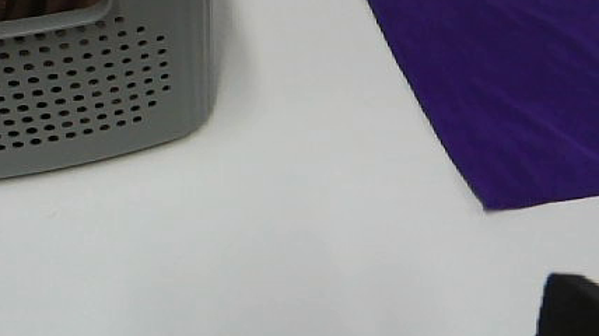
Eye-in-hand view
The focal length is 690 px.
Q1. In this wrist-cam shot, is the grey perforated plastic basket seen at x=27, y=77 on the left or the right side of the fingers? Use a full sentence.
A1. For alignment with the grey perforated plastic basket seen at x=27, y=77, the direction of travel is left.

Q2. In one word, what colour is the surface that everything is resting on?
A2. White

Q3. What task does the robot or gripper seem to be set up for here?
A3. It may be handling laundry, such as folding a cloth or putting it away.

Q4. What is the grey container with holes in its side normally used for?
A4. It is normally used for holding or carrying things such as clothes or household items.

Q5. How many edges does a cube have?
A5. Twelve edges

